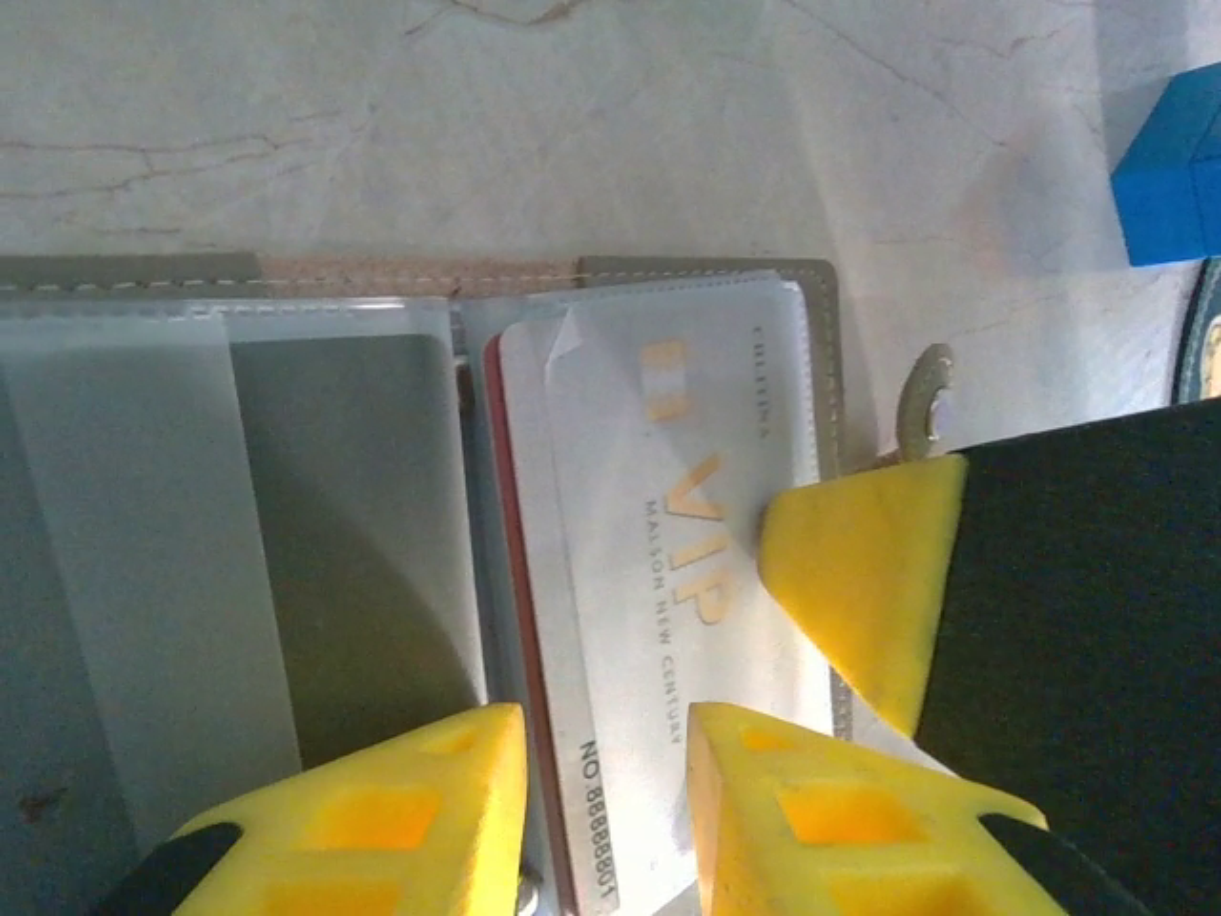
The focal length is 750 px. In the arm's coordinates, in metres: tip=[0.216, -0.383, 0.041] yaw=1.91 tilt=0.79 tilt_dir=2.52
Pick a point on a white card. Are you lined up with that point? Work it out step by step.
White card: pixel (657, 552)
Going straight down, the gripper lands at: (561, 722)
Error right in the image ≈ 0.017 m
Error up in the image ≈ 0.021 m
Image right, in the arm's axes = (cos(yaw), sin(yaw)) = (cos(1.91), sin(1.91)) = (-0.333, 0.943)
Image up, in the arm's axes = (-sin(yaw), cos(yaw)) = (-0.943, -0.333)
Move = error right * image right + error up * image up = 0.017 * (-0.333, 0.943) + 0.021 * (-0.943, -0.333) = (-0.025, 0.009) m
New position = tip + move = (0.216, -0.383) + (-0.025, 0.009) = (0.191, -0.374) m
Length of the move = sqrt((-0.025)^2 + 0.009^2) = 0.027 m
Lined up (within 0.02 m)? 0.027 >= 0.02, so no
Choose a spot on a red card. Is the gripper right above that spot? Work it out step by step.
Red card: pixel (525, 588)
Going straight down, the gripper lands at: (561, 722)
Error right in the image ≈ -0.006 m
Error up in the image ≈ 0.019 m
Image right, in the arm's axes = (cos(yaw), sin(yaw)) = (cos(1.91), sin(1.91)) = (-0.333, 0.943)
Image up, in the arm's axes = (-sin(yaw), cos(yaw)) = (-0.943, -0.333)
Move = error right * image right + error up * image up = -0.006 * (-0.333, 0.943) + 0.019 * (-0.943, -0.333) = (-0.016, -0.012) m
New position = tip + move = (0.216, -0.383) + (-0.016, -0.012) = (0.200, -0.395) m
Length of the move = sqrt((-0.016)^2 + (-0.012)^2) = 0.02000 m
Lined up (within 0.02 m)? 0.02000 >= 0.02, so no
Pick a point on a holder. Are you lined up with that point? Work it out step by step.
Holder: pixel (346, 478)
Going straight down, the gripper lands at: (561, 722)
Error right in the image ≈ -0.029 m
Error up in the image ≈ 0.033 m
Image right, in the arm's axes = (cos(yaw), sin(yaw)) = (cos(1.91), sin(1.91)) = (-0.333, 0.943)
Image up, in the arm's axes = (-sin(yaw), cos(yaw)) = (-0.943, -0.333)
Move = error right * image right + error up * image up = -0.029 * (-0.333, 0.943) + 0.033 * (-0.943, -0.333) = (-0.021, -0.038) m
New position = tip + move = (0.216, -0.383) + (-0.021, -0.038) = (0.195, -0.421) m
Length of the move = sqrt((-0.021)^2 + (-0.038)^2) = 0.043 m
Lined up (within 0.02 m)? 0.043 >= 0.02, so no
